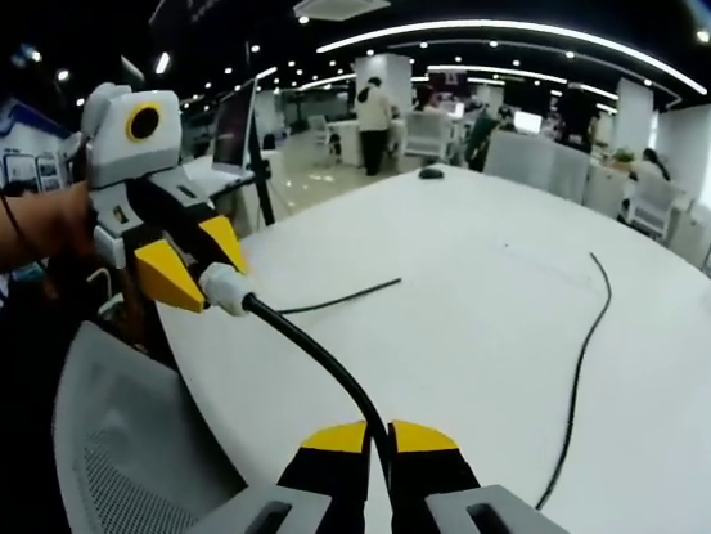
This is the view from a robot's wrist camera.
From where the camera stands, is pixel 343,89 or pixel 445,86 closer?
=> pixel 445,86
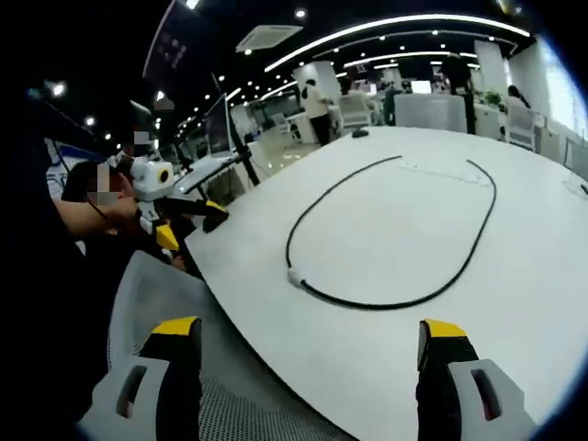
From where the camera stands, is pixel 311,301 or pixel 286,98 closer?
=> pixel 311,301
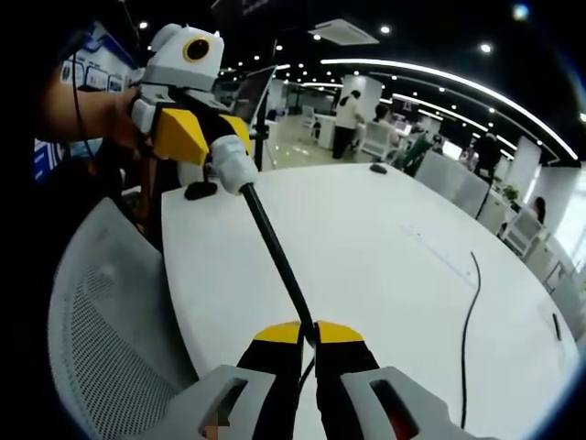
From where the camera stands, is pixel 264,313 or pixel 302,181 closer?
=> pixel 264,313
